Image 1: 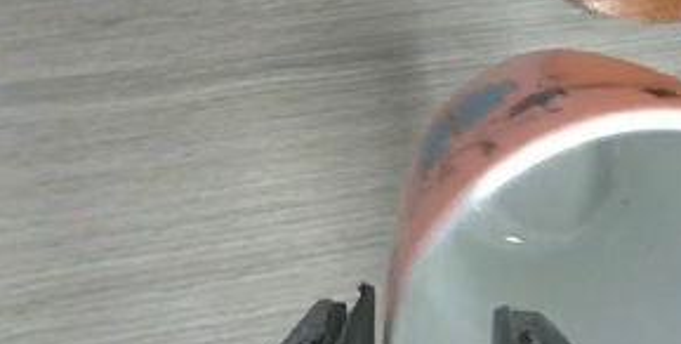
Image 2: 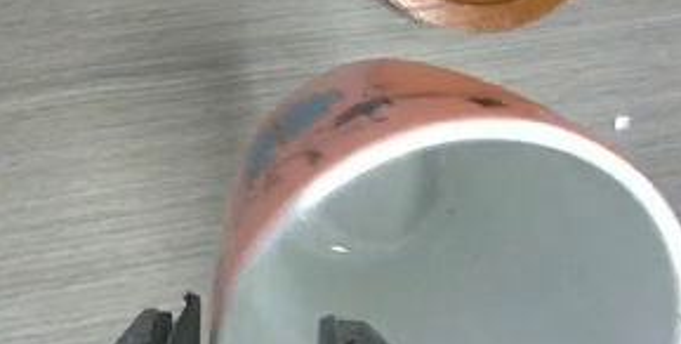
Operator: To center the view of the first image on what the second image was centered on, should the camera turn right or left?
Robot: right
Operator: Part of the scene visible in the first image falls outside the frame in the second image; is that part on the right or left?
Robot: left
